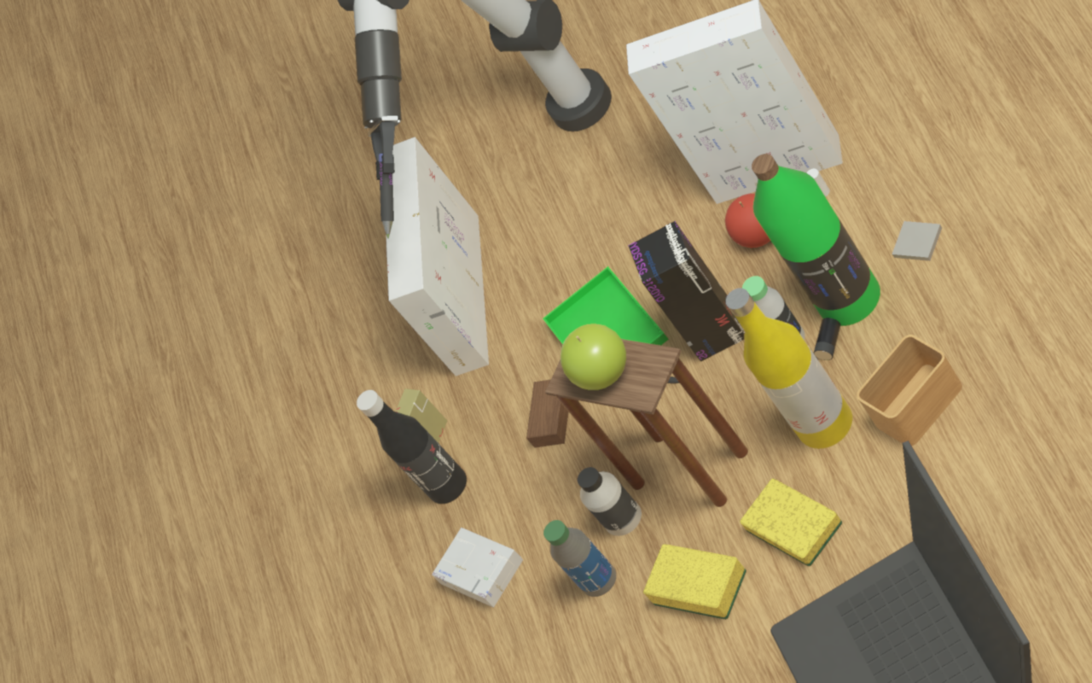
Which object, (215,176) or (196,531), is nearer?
(196,531)

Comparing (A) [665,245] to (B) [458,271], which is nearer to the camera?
(A) [665,245]

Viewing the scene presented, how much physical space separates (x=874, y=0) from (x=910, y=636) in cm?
102.1

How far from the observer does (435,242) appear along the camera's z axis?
363.3cm

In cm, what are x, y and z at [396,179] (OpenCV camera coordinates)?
(-20.9, -22.5, 366.2)

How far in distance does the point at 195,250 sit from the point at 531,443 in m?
0.784

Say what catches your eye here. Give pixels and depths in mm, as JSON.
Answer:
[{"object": "bin", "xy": [909, 389], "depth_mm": 3342}, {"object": "bottle", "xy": [415, 450], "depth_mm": 3480}]

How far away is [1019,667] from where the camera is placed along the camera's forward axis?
114.79 inches

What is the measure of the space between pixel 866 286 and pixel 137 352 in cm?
120.0

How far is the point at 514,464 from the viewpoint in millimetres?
3563

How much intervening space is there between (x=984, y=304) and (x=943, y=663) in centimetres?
51.1

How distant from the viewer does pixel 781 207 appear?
3.257m

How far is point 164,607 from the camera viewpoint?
3703mm

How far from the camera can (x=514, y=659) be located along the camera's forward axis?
3.391 meters

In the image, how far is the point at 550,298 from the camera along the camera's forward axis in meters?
3.694

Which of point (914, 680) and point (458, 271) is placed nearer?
point (914, 680)

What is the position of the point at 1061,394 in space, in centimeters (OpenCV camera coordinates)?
(63.7, 6.5, 324.3)

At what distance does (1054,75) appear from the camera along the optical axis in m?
3.513
